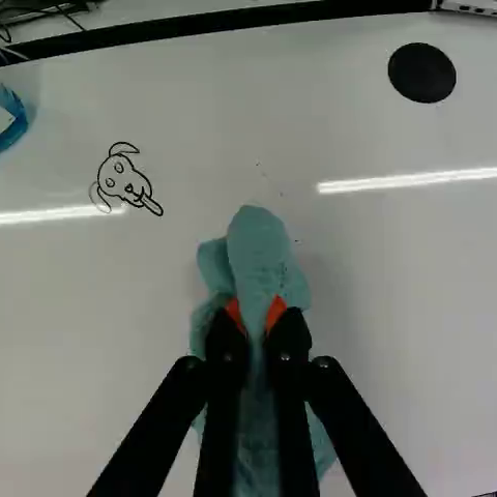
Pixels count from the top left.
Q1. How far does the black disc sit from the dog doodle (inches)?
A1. ~16.2 inches

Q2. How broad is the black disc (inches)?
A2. ~3.6 inches

